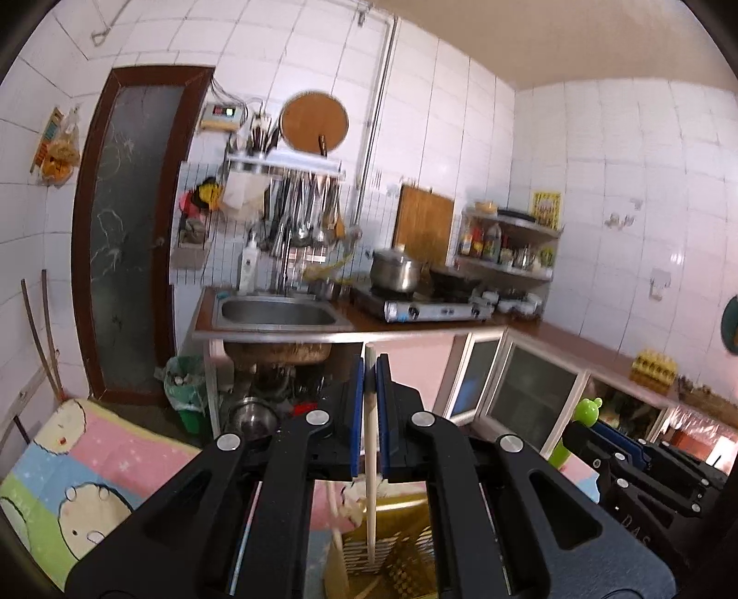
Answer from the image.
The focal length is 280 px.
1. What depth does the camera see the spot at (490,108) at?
1.80 metres
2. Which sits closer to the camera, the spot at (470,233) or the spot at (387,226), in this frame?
the spot at (387,226)
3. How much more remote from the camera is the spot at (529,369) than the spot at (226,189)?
0.31 metres
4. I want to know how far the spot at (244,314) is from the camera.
1.01 metres
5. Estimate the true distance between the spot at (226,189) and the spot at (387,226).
0.93 metres
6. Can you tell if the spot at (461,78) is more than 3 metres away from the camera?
no
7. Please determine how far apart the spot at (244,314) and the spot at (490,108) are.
2.30 metres
